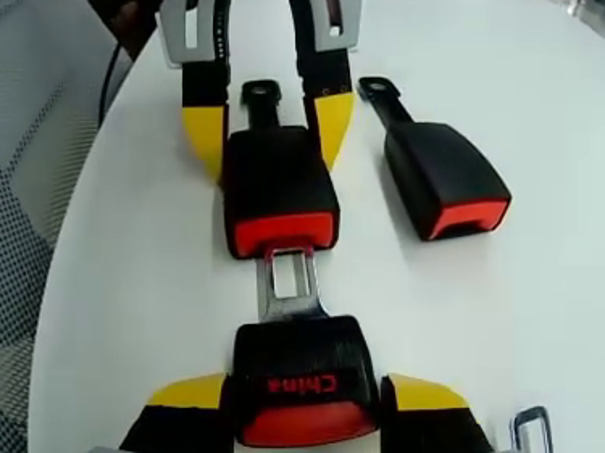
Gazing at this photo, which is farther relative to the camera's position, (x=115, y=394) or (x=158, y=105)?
(x=158, y=105)

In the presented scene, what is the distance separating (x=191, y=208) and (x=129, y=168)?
0.199ft

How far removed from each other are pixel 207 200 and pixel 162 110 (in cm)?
10.9

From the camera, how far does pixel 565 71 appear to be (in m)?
0.351

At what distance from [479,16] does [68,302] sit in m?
0.627

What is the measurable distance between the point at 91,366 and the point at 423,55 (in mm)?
380

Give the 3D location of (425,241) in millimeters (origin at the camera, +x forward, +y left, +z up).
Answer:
(167, -63, -7)

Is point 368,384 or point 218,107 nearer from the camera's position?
point 368,384

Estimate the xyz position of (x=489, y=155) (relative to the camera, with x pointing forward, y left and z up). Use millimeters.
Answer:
(224, -139, 53)

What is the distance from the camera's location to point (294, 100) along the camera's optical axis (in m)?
0.246

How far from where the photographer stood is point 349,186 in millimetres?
195

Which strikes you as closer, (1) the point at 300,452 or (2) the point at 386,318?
(1) the point at 300,452

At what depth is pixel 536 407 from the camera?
0.373ft

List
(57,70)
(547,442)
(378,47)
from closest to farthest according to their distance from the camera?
(547,442) < (57,70) < (378,47)

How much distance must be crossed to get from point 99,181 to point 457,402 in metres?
0.222

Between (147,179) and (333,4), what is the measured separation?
0.145 m

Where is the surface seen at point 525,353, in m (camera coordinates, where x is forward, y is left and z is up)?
(0.135, -0.111, -0.062)

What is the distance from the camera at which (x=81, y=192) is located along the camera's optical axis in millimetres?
185

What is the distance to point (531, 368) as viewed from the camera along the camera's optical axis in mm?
130

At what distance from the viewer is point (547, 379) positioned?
0.413 ft

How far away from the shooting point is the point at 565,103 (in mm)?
293

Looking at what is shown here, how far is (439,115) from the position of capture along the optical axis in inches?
9.76

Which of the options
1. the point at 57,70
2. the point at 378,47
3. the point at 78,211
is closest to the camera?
the point at 78,211
